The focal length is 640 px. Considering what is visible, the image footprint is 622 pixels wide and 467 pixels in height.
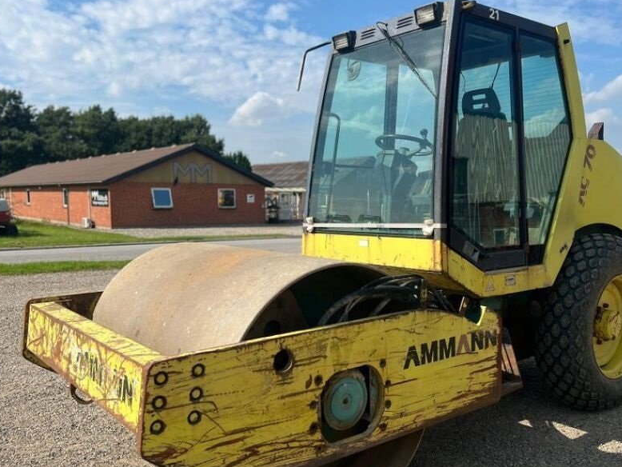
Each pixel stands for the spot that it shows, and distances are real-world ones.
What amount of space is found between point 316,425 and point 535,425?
2.02 meters

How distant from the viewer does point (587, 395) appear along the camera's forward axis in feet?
13.2

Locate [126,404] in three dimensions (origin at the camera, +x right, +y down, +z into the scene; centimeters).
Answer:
(-71, 66, 249)

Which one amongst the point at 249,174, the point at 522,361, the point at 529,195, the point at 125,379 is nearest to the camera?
the point at 125,379

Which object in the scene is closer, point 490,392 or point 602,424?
point 490,392

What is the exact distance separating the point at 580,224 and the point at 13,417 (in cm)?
407

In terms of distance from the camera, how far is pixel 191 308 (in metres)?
3.07

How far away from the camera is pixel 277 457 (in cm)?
260

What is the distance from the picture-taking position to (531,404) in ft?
14.5

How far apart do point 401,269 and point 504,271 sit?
0.63 metres

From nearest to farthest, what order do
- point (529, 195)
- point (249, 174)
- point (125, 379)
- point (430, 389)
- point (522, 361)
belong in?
point (125, 379)
point (430, 389)
point (529, 195)
point (522, 361)
point (249, 174)

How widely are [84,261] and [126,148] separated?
51257mm

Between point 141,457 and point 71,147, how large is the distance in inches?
2371

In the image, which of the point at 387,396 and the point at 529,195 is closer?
the point at 387,396

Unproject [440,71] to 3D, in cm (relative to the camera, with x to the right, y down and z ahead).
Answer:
(72, -89, 354)

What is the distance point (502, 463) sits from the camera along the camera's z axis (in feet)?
11.6

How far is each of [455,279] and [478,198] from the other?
21.2 inches

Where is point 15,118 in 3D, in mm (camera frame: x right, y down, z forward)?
(-27401, -10616, 61640)

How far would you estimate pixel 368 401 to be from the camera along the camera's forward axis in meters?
2.91

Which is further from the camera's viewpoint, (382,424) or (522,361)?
(522,361)

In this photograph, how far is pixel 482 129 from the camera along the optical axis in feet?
12.1

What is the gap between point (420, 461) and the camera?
11.8 ft

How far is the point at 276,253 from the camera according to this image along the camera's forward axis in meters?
3.43
